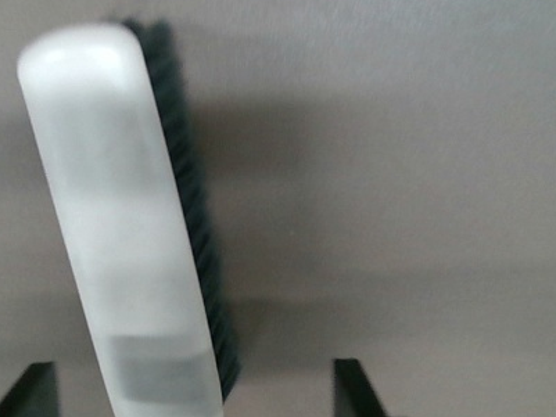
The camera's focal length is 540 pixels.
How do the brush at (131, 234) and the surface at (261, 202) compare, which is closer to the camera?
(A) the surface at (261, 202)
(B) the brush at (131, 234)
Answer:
(B) the brush at (131, 234)
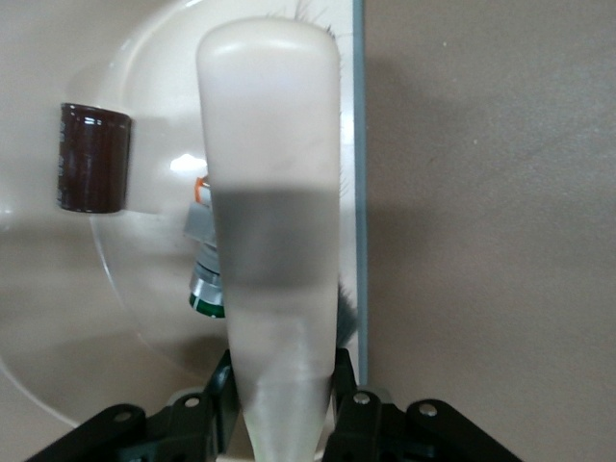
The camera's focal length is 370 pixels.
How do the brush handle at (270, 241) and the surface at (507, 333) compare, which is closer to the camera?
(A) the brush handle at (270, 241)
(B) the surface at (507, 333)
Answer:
(A) the brush handle at (270, 241)
